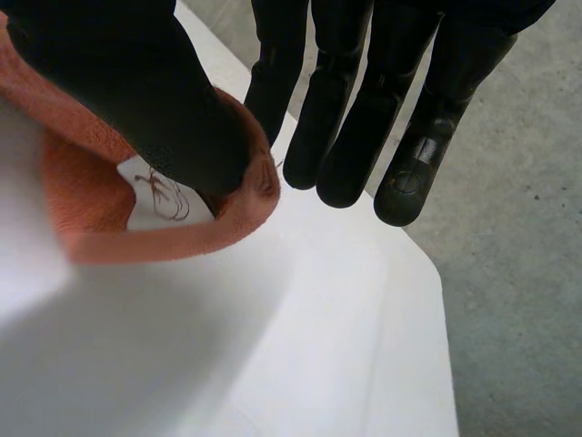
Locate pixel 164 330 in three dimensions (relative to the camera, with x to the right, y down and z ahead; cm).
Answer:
(-7.2, 6.8, 20.9)

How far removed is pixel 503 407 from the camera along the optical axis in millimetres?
769

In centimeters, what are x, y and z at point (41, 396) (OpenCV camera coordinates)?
(-10.5, 7.7, 15.1)

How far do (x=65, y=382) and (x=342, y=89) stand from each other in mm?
177

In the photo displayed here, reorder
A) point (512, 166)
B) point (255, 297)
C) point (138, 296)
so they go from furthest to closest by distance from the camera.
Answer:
1. point (512, 166)
2. point (255, 297)
3. point (138, 296)

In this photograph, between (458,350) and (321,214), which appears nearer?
(321,214)

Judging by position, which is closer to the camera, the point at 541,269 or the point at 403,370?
the point at 403,370

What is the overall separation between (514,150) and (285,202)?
0.44m

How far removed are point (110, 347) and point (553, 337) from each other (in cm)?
80.3

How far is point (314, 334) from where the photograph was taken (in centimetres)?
30.2

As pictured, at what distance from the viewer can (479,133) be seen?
611 millimetres

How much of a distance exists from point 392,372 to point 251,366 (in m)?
0.18

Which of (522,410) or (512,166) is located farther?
(522,410)

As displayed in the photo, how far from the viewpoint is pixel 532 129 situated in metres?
0.58

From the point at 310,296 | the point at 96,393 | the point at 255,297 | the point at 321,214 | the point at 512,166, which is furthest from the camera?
the point at 512,166

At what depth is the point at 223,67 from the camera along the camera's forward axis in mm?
631

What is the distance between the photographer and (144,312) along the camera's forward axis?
208 millimetres

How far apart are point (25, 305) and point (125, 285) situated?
5.1cm

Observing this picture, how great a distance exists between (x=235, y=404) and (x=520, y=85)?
62.9 cm

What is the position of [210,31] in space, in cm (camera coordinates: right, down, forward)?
(-15.0, -35.8, 69.2)

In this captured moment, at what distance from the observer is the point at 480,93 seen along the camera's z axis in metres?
0.59

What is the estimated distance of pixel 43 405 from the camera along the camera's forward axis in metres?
0.15

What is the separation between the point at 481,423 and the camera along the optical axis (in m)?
0.80
